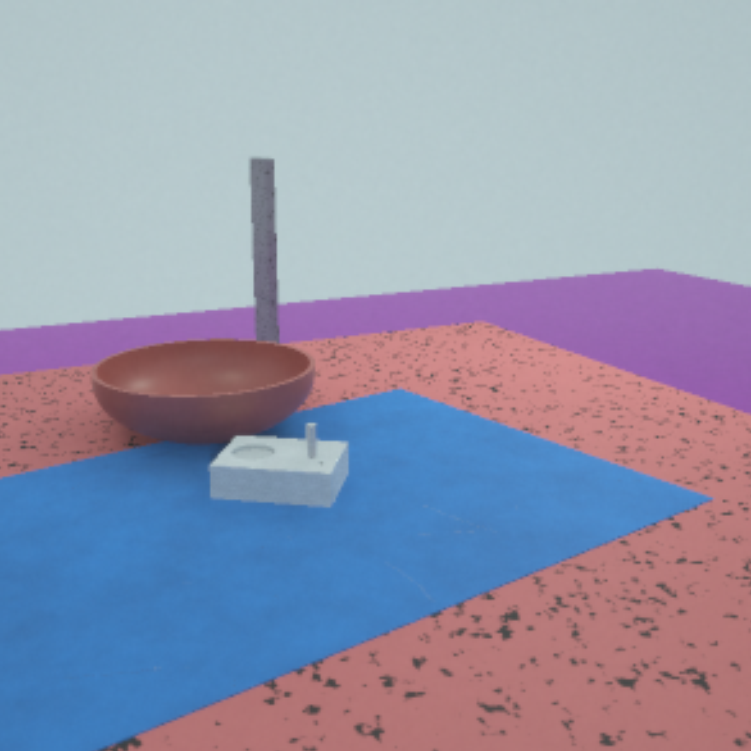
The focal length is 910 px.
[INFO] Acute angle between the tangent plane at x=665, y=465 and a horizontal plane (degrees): 0 deg
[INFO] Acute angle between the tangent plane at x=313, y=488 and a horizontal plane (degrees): 90 deg
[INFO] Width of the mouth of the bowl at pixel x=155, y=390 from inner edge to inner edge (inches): 6.7 in
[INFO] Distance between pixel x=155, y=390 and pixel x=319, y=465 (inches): 9.7 in
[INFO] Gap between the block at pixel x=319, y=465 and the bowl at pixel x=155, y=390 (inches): 0.5 in
